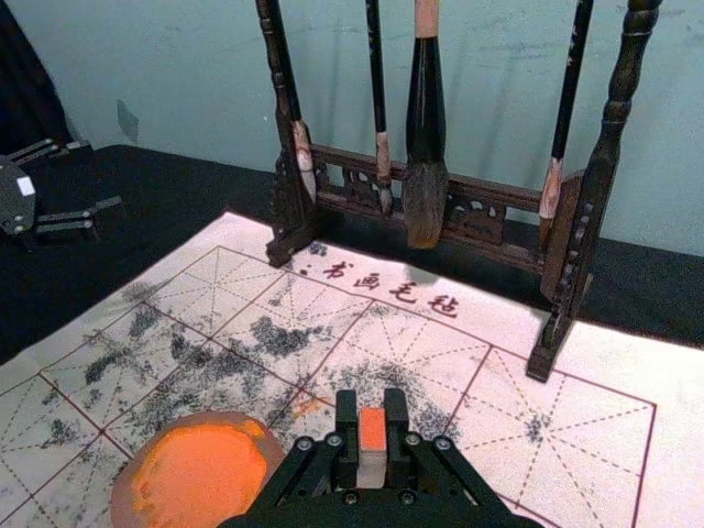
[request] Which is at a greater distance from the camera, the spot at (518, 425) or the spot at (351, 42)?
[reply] The spot at (351, 42)
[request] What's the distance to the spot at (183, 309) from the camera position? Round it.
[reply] 0.39 meters
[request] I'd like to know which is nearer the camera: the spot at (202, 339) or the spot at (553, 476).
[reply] The spot at (553, 476)
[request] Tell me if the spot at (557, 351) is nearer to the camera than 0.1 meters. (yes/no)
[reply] No
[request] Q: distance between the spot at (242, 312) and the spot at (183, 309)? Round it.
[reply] 0.06 meters
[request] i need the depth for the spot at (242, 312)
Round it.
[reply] 0.38 meters
